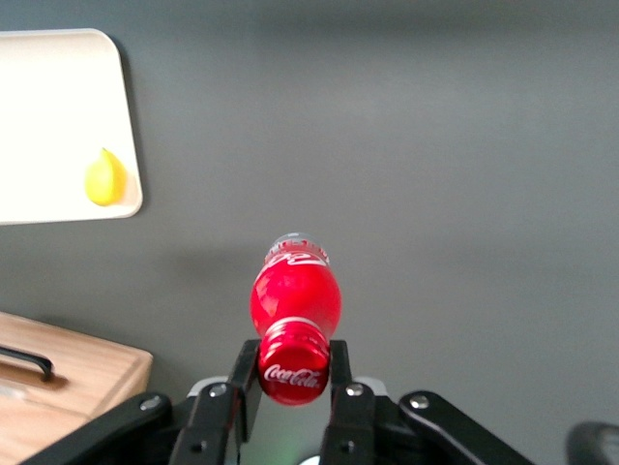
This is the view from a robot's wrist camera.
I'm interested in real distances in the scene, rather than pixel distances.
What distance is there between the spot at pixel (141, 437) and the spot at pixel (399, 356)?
about 61.7 centimetres
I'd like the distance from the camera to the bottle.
about 16.6 centimetres
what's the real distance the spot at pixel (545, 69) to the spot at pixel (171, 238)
about 63.3 centimetres
